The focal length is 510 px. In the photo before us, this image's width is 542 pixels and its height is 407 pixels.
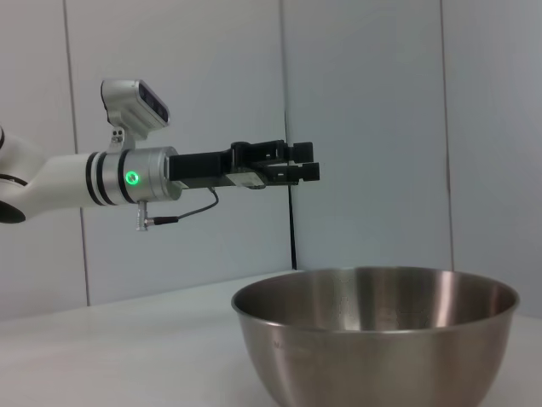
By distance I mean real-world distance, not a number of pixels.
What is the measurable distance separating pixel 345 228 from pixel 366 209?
0.225 feet

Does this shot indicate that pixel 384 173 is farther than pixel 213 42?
No

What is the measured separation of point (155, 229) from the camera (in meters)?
0.895

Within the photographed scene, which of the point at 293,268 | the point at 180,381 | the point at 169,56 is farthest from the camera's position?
the point at 293,268

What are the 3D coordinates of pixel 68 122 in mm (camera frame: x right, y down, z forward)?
(-315, -126, 813)

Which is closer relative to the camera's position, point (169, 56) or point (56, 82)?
point (56, 82)

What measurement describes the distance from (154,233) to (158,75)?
0.271 m

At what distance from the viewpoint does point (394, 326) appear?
48.6 cm

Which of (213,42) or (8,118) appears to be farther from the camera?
(213,42)

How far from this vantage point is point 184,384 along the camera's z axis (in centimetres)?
48.3

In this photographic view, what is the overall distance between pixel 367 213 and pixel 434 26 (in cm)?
30.6

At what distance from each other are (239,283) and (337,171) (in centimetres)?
27.1

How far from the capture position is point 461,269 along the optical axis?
70.7cm

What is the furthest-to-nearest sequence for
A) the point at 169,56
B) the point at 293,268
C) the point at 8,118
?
the point at 293,268 > the point at 169,56 > the point at 8,118

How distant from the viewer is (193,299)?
32.78 inches

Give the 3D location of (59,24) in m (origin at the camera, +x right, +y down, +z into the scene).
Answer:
(-0.324, -0.274, 0.802)

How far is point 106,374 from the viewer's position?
520 millimetres

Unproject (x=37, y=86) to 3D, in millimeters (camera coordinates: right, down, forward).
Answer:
(-351, -176, 788)

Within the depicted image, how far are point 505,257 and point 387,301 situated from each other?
0.237 metres

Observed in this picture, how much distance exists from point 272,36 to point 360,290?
2.167ft

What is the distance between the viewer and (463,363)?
1.046ft

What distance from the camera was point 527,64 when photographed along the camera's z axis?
0.594 meters

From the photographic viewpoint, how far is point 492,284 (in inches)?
16.33
